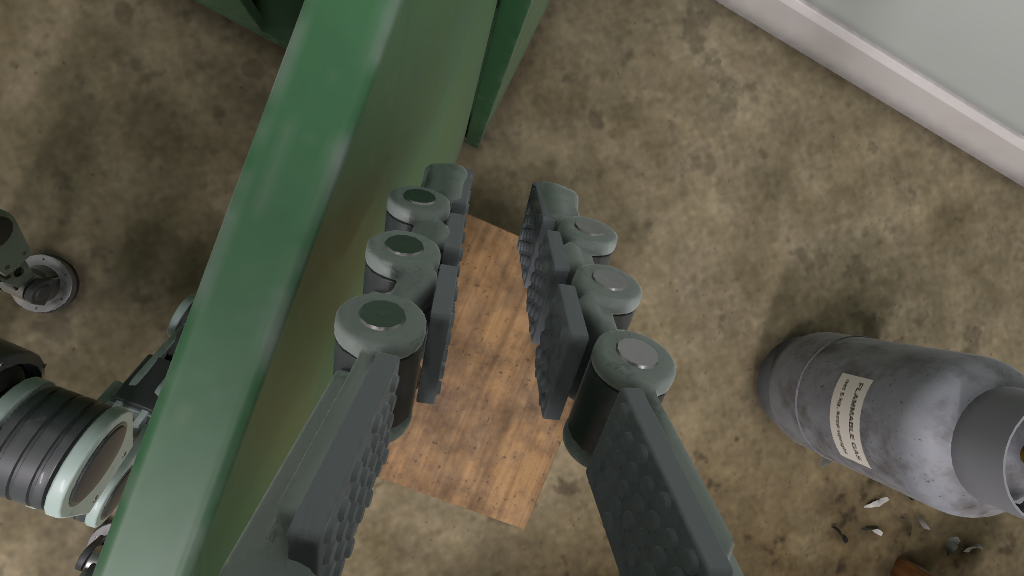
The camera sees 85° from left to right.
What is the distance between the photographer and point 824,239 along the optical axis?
108.4cm

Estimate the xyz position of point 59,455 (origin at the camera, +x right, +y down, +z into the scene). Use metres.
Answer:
(-0.342, 0.126, 0.422)

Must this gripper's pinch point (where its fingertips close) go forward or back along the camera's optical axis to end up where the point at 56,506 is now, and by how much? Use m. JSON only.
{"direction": "forward", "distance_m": 0.275}

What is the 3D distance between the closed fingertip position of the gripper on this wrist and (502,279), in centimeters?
58.7

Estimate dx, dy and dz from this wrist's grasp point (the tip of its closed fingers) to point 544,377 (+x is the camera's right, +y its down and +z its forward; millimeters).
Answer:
(11, 31, -35)

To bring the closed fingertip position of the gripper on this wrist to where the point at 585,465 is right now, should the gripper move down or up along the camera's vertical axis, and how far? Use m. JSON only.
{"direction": "down", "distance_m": 0.046}

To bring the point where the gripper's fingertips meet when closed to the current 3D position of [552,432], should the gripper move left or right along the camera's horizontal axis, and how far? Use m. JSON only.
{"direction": "right", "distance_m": 0.059}

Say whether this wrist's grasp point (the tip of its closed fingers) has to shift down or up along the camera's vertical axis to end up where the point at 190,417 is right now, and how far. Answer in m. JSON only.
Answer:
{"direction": "down", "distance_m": 0.038}

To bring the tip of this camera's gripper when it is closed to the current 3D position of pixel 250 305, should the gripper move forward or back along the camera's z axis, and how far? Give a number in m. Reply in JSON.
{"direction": "back", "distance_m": 0.039}

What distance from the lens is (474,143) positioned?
92.1 centimetres

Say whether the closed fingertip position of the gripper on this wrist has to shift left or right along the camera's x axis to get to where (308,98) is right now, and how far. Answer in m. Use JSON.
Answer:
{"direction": "left", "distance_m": 0.036}

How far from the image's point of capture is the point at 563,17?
1.00 meters

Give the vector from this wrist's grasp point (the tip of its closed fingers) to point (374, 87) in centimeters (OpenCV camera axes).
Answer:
(-2.5, -2.9, -3.3)

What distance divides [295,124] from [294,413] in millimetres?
93

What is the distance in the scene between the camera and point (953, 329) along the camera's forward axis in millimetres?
1130

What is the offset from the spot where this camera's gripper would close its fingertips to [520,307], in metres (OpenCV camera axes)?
(0.015, 0.039, 0.591)

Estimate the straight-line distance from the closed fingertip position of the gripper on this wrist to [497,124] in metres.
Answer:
0.88

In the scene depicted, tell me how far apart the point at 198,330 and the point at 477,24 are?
0.913ft

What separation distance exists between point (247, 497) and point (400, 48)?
0.12m

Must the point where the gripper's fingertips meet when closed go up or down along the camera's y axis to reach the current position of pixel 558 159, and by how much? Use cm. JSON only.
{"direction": "up", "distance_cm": 21.8}
